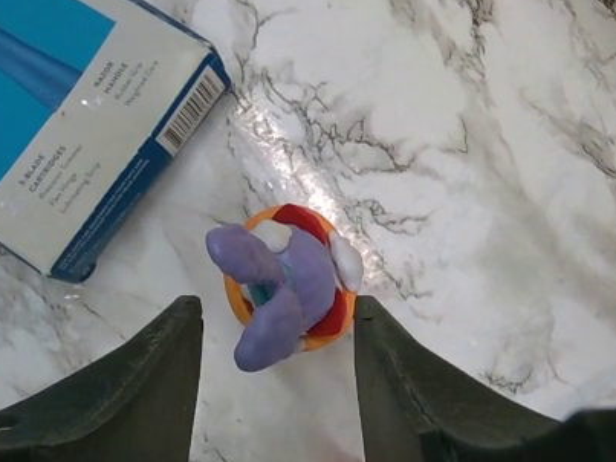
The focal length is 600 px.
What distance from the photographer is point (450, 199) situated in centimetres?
26.1

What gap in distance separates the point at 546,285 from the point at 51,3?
0.792 feet

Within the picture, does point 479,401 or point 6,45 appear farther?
point 6,45

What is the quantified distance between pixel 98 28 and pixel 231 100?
63 millimetres

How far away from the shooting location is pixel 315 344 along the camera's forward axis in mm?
209

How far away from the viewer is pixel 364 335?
0.121m

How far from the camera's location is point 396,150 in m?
0.265

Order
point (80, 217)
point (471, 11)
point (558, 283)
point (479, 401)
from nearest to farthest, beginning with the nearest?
point (479, 401) → point (80, 217) → point (558, 283) → point (471, 11)

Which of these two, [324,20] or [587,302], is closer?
[587,302]

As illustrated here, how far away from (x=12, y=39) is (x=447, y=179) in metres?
0.195

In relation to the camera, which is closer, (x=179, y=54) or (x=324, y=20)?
(x=179, y=54)

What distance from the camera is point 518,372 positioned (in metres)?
0.248

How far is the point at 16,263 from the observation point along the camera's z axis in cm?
26.3

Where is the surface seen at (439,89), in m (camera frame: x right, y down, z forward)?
(0.059, -0.063, 0.269)

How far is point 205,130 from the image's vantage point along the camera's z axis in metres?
0.270

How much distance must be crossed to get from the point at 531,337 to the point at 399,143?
0.099 metres

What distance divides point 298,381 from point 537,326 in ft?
0.335

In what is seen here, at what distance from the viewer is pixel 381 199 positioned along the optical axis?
26.2 cm

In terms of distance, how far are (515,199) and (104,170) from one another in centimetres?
17.2

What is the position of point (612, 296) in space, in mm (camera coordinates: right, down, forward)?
(127, 27, 251)

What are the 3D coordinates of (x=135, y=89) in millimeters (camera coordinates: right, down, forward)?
(-70, -57, 242)

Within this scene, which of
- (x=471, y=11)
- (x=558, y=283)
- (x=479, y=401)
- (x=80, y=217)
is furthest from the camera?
(x=471, y=11)

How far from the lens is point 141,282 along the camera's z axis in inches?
10.22
